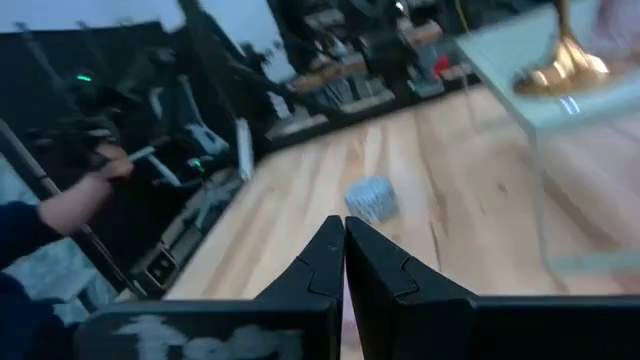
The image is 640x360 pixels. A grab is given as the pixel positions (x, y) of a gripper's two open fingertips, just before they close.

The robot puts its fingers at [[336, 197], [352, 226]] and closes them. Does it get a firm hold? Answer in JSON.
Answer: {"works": false, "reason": "slips"}

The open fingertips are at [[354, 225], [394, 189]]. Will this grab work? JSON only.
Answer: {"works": true}

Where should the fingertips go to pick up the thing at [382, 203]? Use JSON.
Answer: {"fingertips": [[344, 221], [401, 192]]}

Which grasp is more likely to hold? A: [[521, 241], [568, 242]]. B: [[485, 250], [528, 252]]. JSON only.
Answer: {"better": "A", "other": "misses"}

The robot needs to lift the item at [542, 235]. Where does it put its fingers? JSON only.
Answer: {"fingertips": [[524, 242], [565, 245]]}

